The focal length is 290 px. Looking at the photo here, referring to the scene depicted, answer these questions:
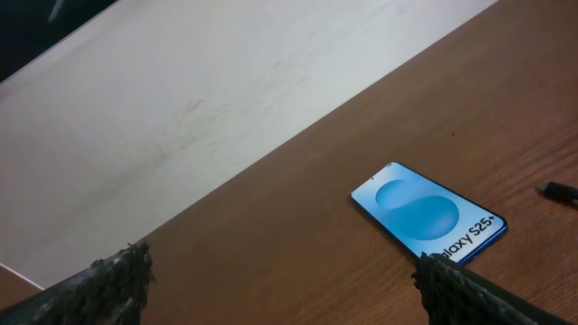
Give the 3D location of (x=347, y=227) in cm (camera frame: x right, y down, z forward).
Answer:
(6.7, 7.4, 34.0)

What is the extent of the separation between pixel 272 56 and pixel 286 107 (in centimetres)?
10.6

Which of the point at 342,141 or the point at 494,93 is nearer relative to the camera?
the point at 494,93

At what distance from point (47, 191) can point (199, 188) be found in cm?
29.3

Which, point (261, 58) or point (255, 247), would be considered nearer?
point (255, 247)

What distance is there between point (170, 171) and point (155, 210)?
0.10 meters

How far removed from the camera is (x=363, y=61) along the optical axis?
611 millimetres

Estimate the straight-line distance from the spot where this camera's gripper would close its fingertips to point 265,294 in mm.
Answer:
259

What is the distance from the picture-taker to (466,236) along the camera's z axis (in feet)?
0.81

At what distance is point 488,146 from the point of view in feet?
1.04

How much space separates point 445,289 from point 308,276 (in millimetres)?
248

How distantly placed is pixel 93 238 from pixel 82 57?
38.2 cm

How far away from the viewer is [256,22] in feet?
1.78

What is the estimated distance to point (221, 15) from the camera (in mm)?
528

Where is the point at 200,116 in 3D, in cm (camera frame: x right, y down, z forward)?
(-17.8, -9.3, 58.8)

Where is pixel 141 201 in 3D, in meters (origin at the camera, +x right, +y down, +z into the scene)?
(-0.320, 0.083, 0.629)

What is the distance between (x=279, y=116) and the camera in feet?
2.03

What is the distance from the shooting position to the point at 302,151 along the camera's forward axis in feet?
1.84

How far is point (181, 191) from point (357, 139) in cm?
39.3

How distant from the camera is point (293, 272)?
33.1 centimetres

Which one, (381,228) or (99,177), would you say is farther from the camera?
(99,177)

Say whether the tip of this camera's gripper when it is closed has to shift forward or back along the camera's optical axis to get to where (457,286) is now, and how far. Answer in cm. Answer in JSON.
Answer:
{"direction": "back", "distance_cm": 1.7}

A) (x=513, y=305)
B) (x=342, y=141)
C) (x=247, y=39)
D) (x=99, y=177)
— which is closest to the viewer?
(x=513, y=305)

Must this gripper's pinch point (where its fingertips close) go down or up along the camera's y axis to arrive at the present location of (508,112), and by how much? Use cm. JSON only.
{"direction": "up", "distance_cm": 9.3}

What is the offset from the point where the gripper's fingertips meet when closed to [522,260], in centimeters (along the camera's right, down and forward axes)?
(17.4, 3.9, 12.0)

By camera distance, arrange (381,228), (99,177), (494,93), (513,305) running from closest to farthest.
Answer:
(513,305)
(381,228)
(494,93)
(99,177)

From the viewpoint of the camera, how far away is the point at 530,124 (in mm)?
311
